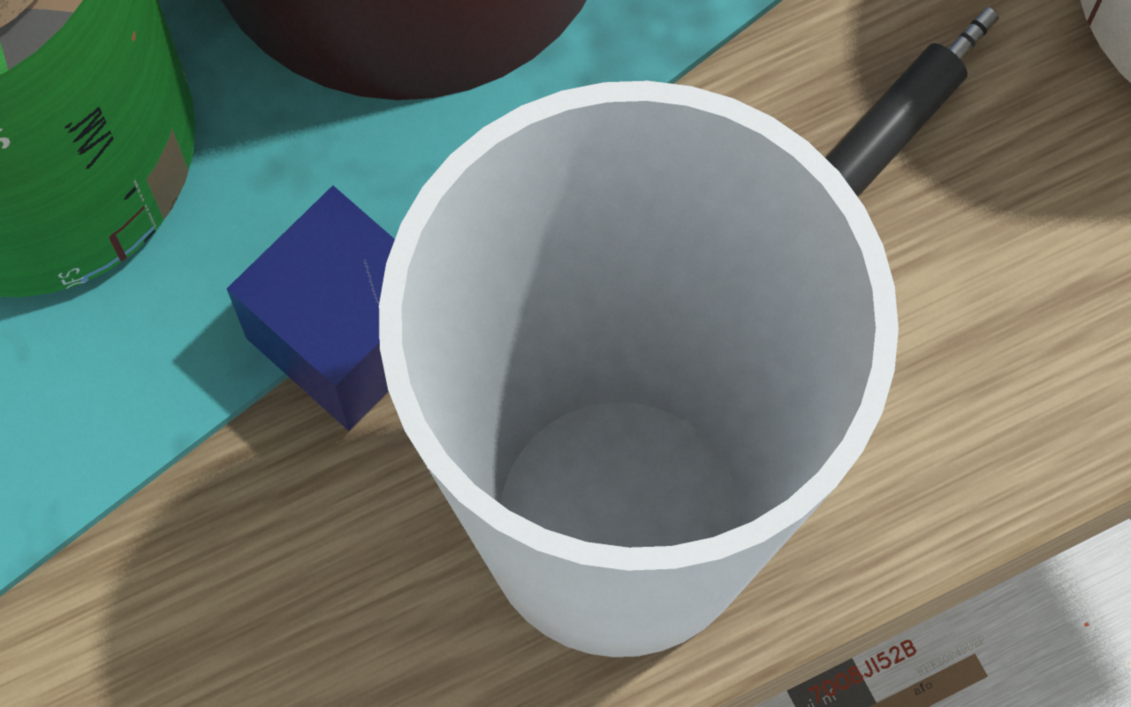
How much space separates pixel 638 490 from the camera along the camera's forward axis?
0.410 metres

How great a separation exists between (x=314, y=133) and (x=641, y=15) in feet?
0.218

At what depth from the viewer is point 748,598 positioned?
40.8cm

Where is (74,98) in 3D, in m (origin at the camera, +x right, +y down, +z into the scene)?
(-0.077, -0.040, 0.361)

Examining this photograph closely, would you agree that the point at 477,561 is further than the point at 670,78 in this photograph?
No

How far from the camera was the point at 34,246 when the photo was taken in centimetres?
39.6

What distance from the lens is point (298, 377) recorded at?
1.348 feet

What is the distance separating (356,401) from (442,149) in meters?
0.055

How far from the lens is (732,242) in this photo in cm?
34.8

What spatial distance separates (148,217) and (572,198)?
10.4 cm

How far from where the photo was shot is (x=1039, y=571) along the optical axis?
1116mm

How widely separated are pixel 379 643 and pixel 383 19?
0.110 meters

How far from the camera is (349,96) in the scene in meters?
0.436

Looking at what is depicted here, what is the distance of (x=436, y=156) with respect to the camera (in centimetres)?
43.2

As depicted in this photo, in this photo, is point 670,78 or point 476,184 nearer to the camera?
point 476,184

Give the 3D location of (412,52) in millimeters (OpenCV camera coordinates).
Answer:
(-28, -54, 417)

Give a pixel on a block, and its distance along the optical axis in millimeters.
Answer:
(322,305), 394 millimeters

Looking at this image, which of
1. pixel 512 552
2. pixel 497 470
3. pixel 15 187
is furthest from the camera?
pixel 497 470
